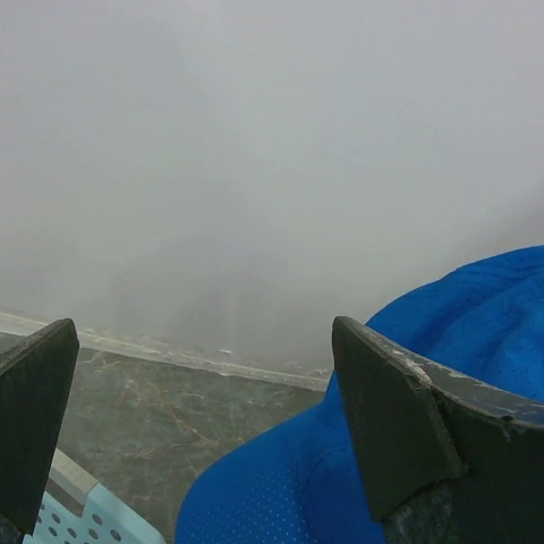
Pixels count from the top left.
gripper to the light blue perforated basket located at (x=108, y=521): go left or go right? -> Hmm, left.
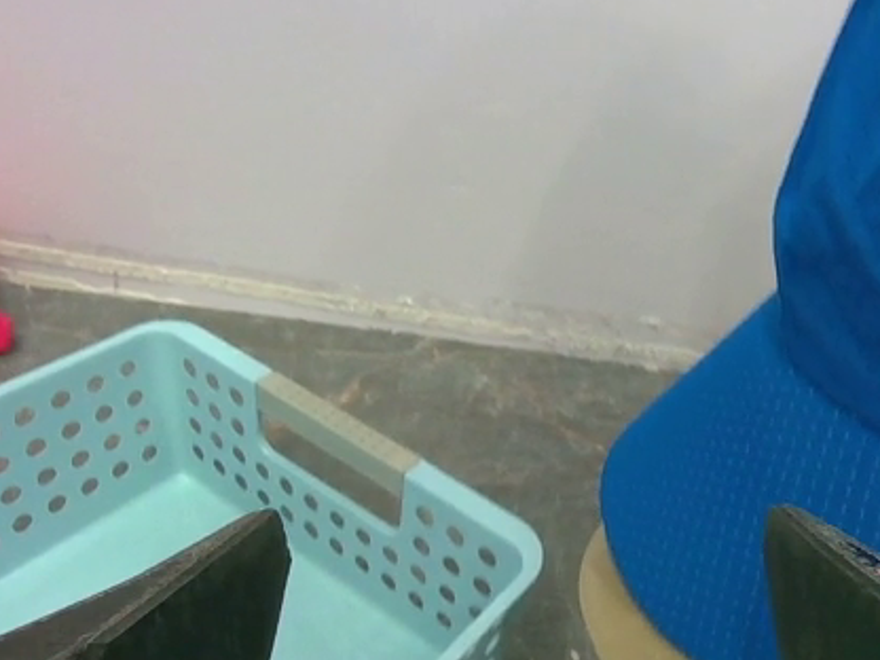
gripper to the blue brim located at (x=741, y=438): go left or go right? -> Hmm, right.
